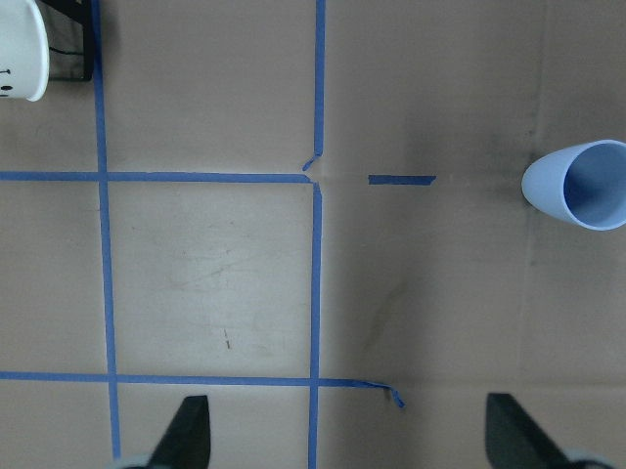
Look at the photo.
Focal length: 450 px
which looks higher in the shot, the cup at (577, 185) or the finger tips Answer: the cup at (577, 185)
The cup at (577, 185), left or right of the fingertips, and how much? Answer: right 267 mm
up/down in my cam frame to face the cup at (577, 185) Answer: up
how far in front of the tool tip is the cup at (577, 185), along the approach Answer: roughly 330 mm
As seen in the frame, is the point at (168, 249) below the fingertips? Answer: no
